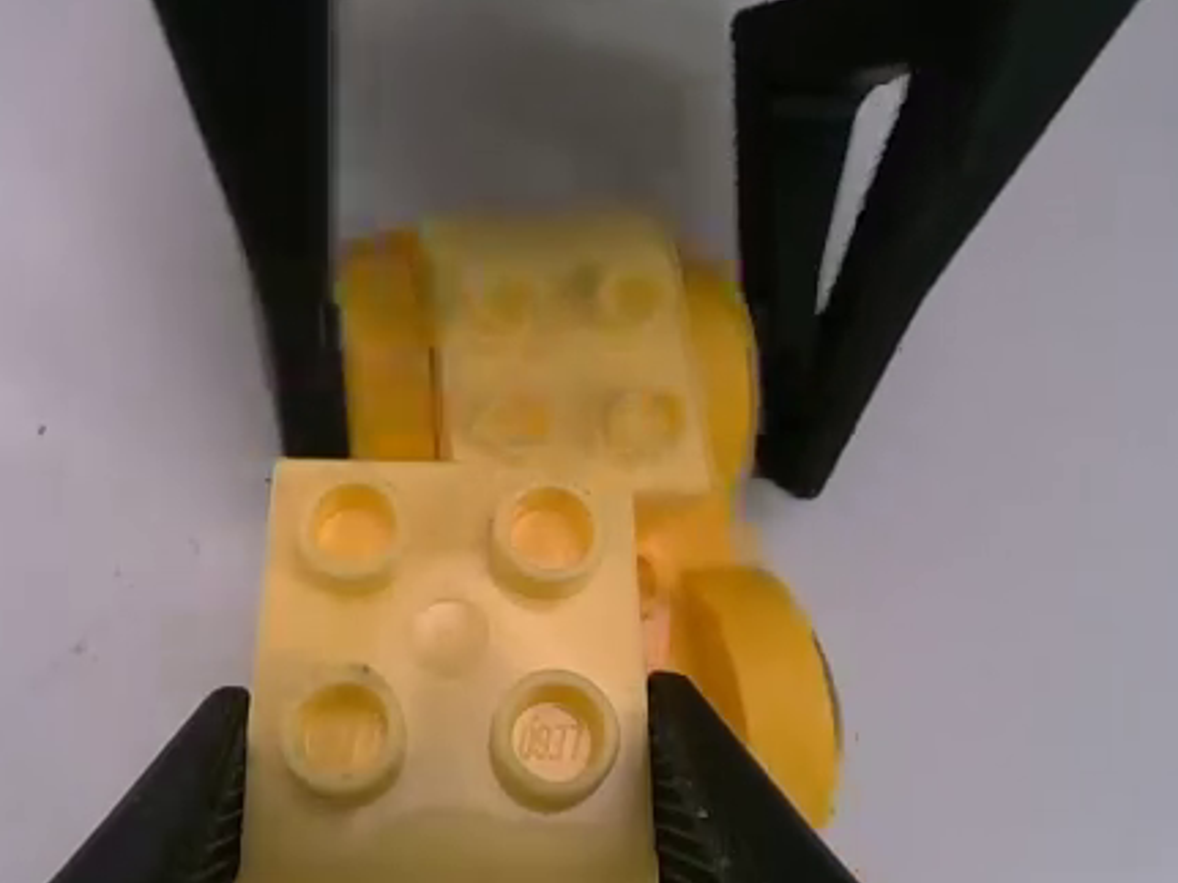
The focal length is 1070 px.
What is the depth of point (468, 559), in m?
0.09
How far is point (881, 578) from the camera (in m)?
0.17
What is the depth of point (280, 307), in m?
0.12
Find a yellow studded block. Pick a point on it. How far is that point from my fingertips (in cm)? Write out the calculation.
Where the fingertips would meet: pixel (447, 745), depth: about 9.5 cm
Yellow studded block: pixel (446, 824), depth: about 7.9 cm
Forward = object depth - fingertip depth = 7.9 - 9.5 = -1.6 cm
Right of the fingertips: about 0.0 cm
Down from the fingertips: about 0.0 cm
Straight-line distance = sqrt(forward^2 + right^2 + down^2) = sqrt((-1.6)^2 + 0.0^2 + 0.0^2) = 1.6 cm
